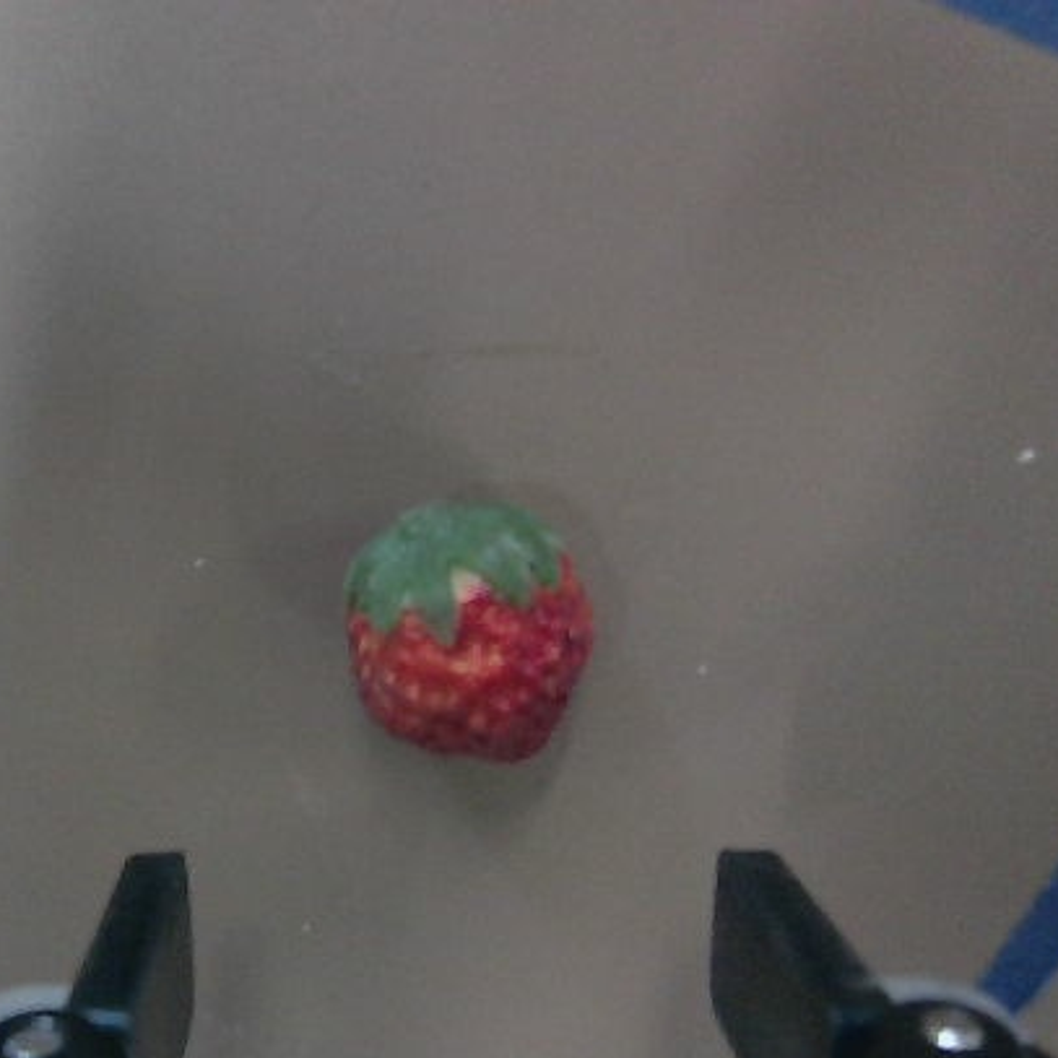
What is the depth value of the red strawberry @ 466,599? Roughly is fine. 15 cm.
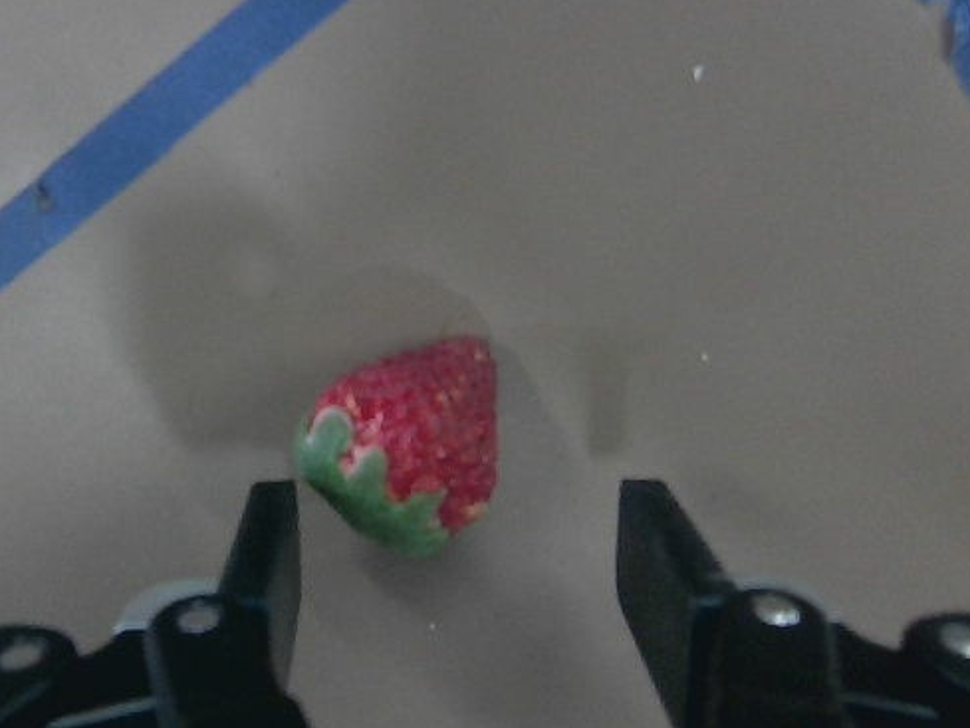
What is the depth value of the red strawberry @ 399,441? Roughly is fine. 14 cm.
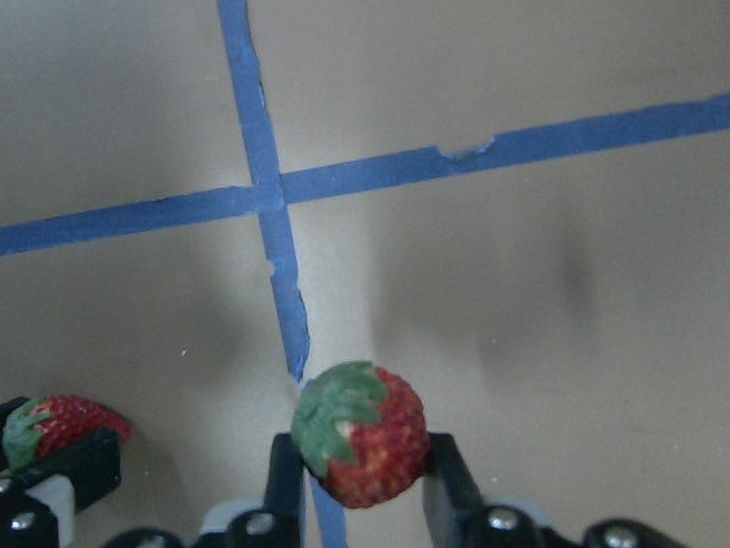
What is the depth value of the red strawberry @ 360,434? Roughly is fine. 13 cm.
